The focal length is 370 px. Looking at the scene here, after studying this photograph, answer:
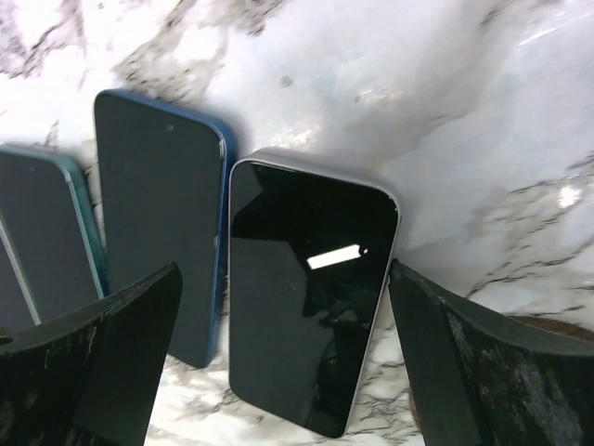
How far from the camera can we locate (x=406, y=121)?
0.128 meters

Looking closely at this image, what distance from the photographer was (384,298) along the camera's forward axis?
159 millimetres

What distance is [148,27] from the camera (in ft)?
0.487

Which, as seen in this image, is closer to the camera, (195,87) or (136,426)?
(136,426)

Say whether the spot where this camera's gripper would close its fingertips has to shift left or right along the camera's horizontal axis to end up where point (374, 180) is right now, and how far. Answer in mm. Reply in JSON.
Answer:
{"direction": "right", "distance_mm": 34}

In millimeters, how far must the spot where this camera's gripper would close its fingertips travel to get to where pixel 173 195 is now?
63

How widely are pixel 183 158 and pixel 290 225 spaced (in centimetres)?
5.4

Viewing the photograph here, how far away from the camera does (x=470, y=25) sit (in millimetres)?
111

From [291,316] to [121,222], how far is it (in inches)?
3.92

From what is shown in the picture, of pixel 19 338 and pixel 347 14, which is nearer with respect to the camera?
pixel 19 338

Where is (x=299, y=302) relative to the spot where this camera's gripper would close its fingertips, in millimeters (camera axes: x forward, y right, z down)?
(14, 6, 15)

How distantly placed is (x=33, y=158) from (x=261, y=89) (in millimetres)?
134

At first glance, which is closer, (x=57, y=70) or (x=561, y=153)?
(x=561, y=153)

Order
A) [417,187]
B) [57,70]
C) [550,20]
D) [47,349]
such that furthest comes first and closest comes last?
[57,70], [417,187], [550,20], [47,349]

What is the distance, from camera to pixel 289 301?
6.49 inches

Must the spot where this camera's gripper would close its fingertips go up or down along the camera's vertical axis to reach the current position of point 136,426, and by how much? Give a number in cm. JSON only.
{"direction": "down", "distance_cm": 4.1}

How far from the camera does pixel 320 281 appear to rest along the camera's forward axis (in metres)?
0.154

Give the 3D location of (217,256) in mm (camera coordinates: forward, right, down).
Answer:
(172, -39, 15)

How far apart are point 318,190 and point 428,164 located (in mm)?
41

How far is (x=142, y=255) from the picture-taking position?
0.190m

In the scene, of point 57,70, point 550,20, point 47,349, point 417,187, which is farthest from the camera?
point 57,70

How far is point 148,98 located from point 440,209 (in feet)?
0.422

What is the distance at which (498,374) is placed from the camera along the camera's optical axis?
6.7 centimetres

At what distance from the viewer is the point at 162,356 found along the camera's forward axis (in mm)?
128

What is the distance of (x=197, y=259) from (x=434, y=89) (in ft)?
0.415

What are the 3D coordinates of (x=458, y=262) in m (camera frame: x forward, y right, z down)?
(0.141, 0.062, 0.015)

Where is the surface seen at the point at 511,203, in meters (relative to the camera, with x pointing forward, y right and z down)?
(0.126, 0.074, -0.007)
